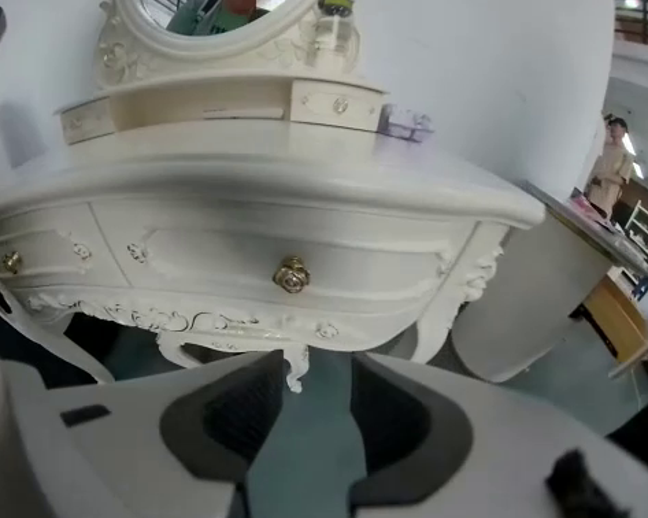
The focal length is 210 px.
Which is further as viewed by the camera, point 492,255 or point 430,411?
point 492,255

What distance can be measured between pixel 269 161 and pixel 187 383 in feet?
0.405

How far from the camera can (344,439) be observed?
1.900ft

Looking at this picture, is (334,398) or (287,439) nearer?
(287,439)

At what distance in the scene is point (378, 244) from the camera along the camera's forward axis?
0.573 ft

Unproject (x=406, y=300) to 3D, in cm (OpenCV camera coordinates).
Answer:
(9.4, 4.8, 22.7)

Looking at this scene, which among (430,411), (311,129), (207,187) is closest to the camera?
(430,411)

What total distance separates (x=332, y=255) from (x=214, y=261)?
112mm

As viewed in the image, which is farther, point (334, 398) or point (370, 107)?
point (334, 398)

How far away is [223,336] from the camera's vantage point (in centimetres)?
26.2

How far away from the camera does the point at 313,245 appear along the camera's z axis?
6.91 inches

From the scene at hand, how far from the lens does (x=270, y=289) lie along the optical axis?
208 mm

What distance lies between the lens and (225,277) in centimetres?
19.8

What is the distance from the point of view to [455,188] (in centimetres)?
13.9

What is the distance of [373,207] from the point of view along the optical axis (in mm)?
136

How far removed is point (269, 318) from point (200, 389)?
17.8cm

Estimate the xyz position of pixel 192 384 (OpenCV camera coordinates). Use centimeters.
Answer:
(-5.0, 4.9, 6.5)

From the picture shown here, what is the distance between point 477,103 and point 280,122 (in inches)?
22.92

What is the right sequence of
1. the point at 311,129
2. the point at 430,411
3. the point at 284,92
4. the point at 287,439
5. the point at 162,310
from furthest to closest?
1. the point at 287,439
2. the point at 284,92
3. the point at 311,129
4. the point at 162,310
5. the point at 430,411

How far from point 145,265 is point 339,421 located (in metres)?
0.759

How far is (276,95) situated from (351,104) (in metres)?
0.153

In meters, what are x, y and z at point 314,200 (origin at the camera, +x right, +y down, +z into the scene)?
(-0.006, -0.038, 0.133)

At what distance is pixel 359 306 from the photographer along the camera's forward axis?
0.732ft
